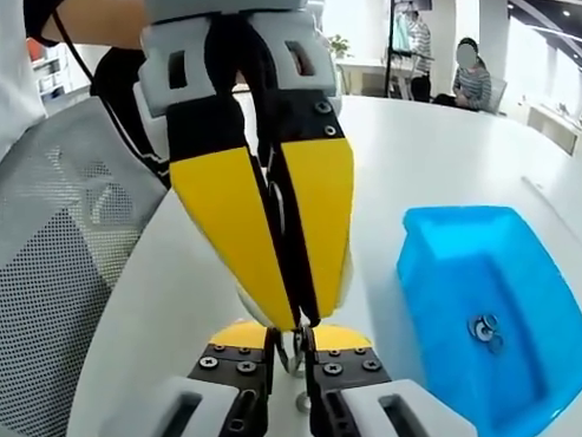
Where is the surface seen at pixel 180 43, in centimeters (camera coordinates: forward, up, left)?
(7.3, 6.8, 4.4)

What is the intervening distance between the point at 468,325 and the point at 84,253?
329mm

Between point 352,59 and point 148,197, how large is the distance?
9.117 feet

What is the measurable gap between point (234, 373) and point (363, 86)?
3.019 m

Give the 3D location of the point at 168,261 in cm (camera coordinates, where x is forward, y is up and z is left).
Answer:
(19.7, -3.8, 10.7)

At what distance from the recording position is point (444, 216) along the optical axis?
157 mm

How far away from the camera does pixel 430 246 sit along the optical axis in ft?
0.423

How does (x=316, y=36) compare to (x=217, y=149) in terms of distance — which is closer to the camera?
(x=217, y=149)

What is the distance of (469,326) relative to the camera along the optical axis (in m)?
0.132

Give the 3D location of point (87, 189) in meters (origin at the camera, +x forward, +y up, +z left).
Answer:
(0.196, 0.028, 0.212)

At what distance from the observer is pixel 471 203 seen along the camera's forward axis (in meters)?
0.245

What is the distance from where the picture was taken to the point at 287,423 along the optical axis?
0.336 feet

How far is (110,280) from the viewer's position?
0.631ft

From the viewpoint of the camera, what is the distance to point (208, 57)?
75 millimetres

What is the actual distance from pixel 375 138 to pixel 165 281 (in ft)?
1.231

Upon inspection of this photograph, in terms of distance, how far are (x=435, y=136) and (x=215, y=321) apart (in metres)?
0.481

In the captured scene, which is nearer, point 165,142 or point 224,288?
point 165,142

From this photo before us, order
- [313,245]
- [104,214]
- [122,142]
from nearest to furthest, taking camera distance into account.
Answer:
[313,245] < [104,214] < [122,142]

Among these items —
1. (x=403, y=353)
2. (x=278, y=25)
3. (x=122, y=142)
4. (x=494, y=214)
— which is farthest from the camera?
(x=122, y=142)

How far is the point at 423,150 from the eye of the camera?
358 millimetres

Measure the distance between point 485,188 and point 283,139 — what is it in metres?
0.345

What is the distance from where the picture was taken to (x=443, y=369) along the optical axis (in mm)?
98
